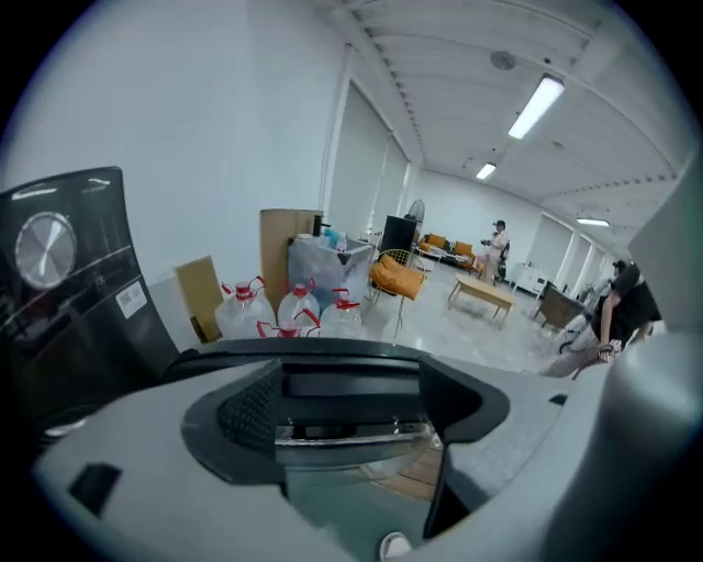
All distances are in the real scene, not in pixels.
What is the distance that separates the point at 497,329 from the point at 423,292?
131.3 centimetres

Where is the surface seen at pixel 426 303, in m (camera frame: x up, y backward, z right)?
(-0.365, -2.387, 1.082)

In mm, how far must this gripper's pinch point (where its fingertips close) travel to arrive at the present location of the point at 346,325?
858

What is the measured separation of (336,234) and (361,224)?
1.46m

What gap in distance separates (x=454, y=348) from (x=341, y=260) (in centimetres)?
154.2

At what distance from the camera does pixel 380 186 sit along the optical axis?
9.648 ft

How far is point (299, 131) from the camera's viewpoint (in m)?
0.91

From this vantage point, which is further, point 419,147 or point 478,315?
point 419,147

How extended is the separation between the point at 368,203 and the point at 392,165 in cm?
129.0

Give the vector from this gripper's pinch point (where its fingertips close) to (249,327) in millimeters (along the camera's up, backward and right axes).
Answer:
(-149, -506, -447)

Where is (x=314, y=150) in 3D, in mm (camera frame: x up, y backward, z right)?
(1019, -1108, -318)

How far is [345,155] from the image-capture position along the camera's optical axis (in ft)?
5.59

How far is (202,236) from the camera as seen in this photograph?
0.68 meters

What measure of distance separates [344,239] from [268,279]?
64.5 cm

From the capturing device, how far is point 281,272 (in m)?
1.26

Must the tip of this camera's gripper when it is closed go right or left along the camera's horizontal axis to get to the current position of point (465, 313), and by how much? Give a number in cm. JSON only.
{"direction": "right", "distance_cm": 170.9}

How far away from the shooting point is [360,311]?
1.91m

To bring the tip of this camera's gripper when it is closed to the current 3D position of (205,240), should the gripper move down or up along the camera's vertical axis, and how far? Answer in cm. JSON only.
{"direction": "up", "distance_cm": 25.8}

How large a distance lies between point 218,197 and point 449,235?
5701 mm

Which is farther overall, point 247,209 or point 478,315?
point 478,315

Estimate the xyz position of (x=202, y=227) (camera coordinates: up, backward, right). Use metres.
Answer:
(0.266, -0.661, -0.783)

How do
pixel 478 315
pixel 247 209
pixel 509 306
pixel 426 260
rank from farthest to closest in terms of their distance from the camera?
pixel 426 260 → pixel 478 315 → pixel 509 306 → pixel 247 209

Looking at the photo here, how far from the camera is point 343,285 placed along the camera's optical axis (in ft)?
3.61

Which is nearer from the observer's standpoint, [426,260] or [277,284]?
[277,284]

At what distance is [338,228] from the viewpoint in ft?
7.21

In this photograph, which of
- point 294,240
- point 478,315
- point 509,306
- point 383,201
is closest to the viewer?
point 294,240

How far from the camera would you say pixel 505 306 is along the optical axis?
188.0cm
